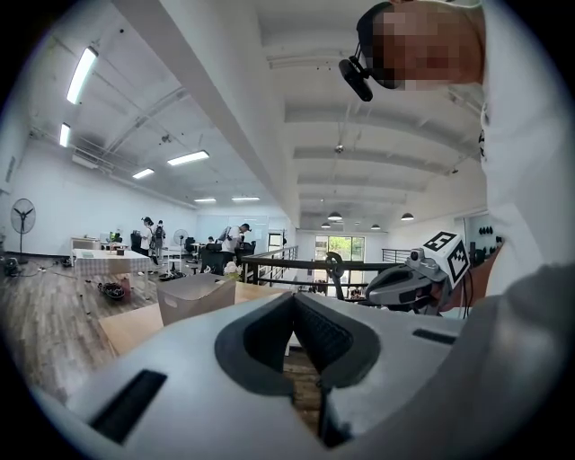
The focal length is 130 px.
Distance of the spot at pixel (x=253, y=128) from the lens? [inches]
~47.7 inches

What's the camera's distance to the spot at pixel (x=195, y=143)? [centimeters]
~283.1 centimeters

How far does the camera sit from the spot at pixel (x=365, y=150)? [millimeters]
~3249 millimeters

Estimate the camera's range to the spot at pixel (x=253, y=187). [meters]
~5.623 meters

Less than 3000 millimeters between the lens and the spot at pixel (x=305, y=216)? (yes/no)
no

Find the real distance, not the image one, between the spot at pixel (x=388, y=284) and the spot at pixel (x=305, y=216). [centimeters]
~594.2 centimeters

